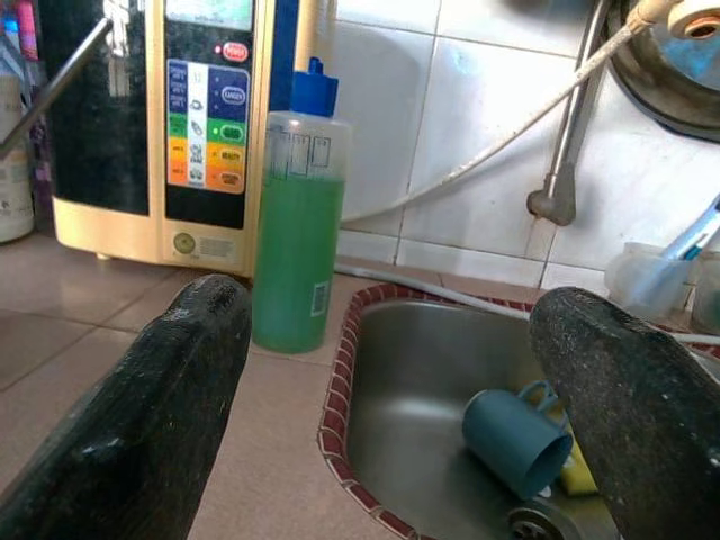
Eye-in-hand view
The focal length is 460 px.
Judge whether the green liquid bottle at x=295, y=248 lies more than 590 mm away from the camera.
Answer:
no
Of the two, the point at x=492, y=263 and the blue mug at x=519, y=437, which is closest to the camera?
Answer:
blue mug at x=519, y=437
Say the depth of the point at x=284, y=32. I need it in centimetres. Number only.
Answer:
34.5
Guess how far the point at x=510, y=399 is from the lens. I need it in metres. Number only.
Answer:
0.481
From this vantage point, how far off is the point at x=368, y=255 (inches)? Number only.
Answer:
23.2
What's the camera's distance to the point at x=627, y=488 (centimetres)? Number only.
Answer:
7.2
